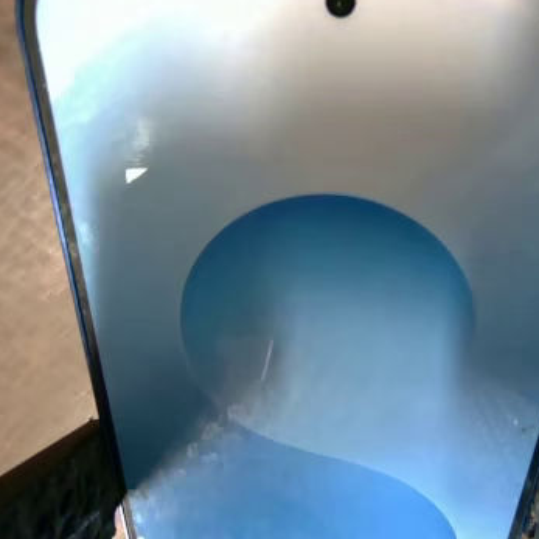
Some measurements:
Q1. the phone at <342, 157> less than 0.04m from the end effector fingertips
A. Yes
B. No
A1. B

